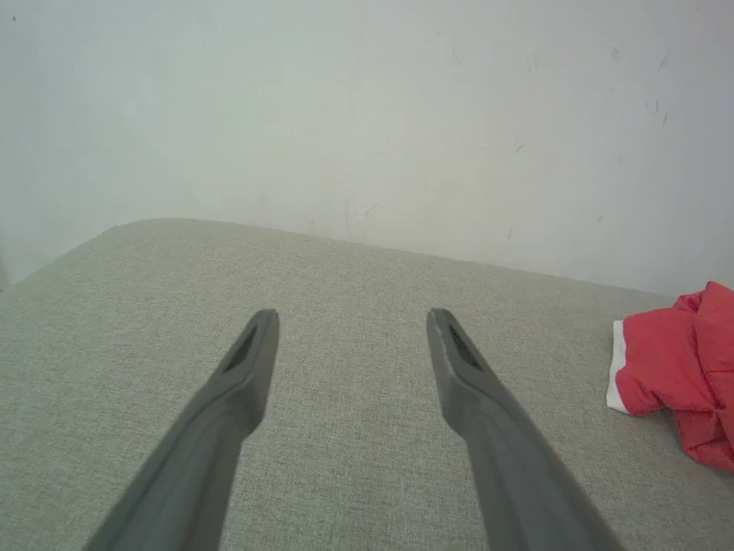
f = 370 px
Depth-wise, which is further back, the point at [287, 154] or the point at [668, 321]?
The point at [287, 154]
Depth-wise, which is further back, the point at [612, 184] or the point at [339, 322]?
The point at [612, 184]
Depth-wise, which is further back, the point at [251, 509] or the point at [210, 44]?
The point at [210, 44]
Estimate the distance that separates the point at [612, 184] and the point at [50, 454]. Give it in millimetres.
698 mm
